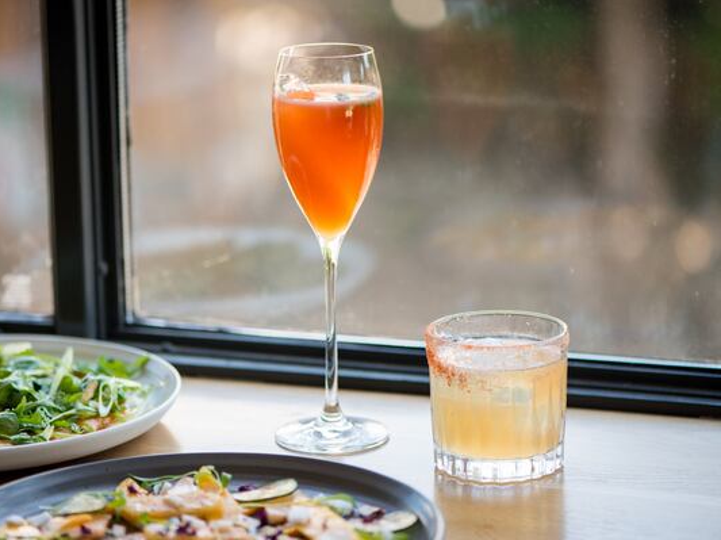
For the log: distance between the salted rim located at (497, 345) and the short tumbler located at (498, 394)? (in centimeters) Approximately 2.7 cm.
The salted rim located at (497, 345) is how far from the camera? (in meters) Looks like 1.089 m.
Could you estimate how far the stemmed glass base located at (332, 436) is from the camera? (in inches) Looks like 46.6 in.
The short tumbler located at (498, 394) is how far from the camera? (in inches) Depth: 42.7 in.
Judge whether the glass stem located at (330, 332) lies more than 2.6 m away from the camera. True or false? false
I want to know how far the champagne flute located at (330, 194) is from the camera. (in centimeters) 114.7 cm.
